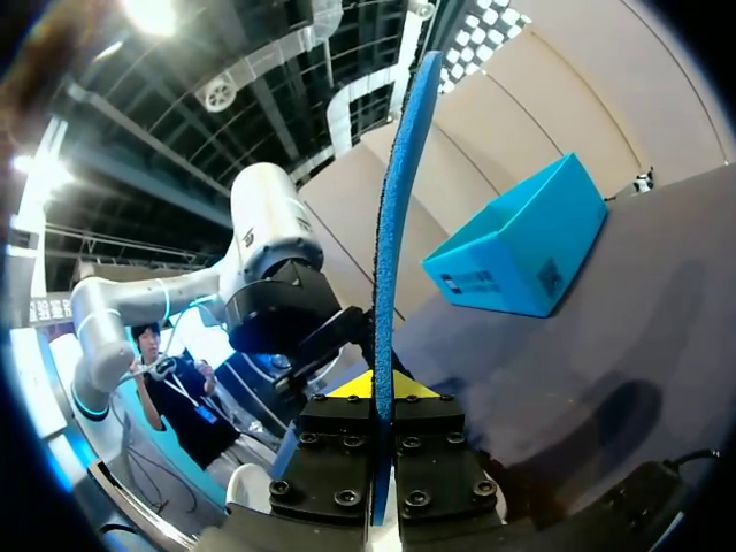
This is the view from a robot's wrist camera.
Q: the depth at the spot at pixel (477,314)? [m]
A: 0.466 metres
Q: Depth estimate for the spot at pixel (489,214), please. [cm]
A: 65.4 centimetres
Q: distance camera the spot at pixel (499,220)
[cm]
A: 65.5 centimetres
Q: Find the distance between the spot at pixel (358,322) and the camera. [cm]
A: 18.5 centimetres
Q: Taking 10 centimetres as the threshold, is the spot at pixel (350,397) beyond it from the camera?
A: Nope
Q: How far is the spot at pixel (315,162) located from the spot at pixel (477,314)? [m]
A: 6.412 metres
